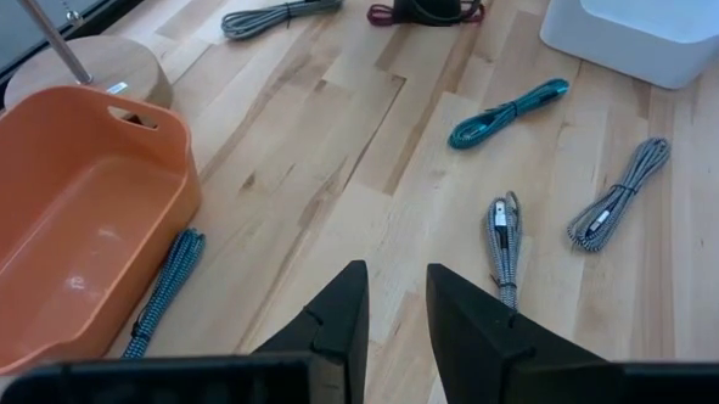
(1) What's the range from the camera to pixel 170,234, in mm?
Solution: 314 millimeters.
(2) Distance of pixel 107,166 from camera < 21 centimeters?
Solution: No.
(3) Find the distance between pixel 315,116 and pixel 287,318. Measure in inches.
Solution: 8.4 inches.
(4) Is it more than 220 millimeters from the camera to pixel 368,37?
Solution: Yes.
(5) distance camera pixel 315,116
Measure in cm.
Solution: 41.8 centimeters.
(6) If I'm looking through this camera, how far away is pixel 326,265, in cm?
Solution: 33.0 centimeters.
